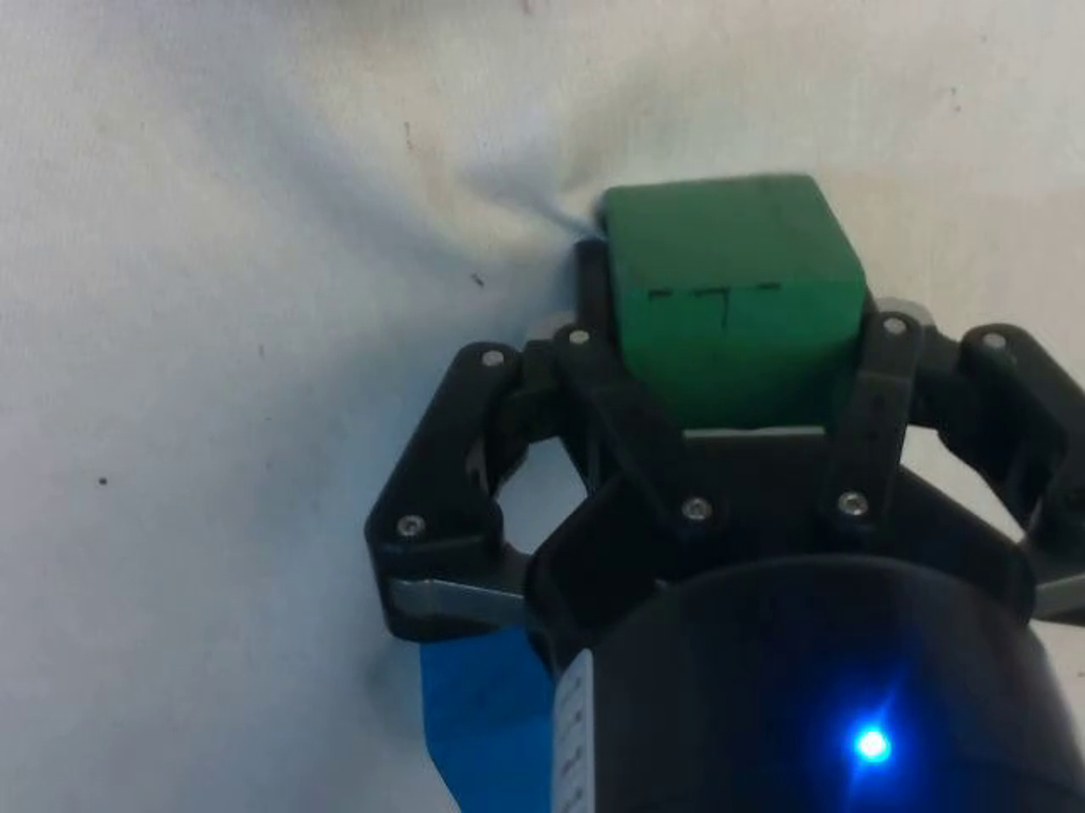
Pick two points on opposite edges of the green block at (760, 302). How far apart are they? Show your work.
Actual size: about 4.7 cm
Endpoints: (615, 313), (865, 295)
Size in pixels = sqrt((865 - 615)^2 + (313 - 295)^2) = 251 px
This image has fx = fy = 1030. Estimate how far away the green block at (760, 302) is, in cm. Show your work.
Distance from the camera = focal length * actual size / size in pixels = 1030 * 4.7 / 251 = 19.3 cm
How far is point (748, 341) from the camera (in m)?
0.202
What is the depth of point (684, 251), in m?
0.211
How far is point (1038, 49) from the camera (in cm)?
23.8
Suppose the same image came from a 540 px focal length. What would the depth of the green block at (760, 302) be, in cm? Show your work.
Distance from the camera = focal length * actual size / size in pixels = 540 * 4.7 / 251 = 10.1 cm
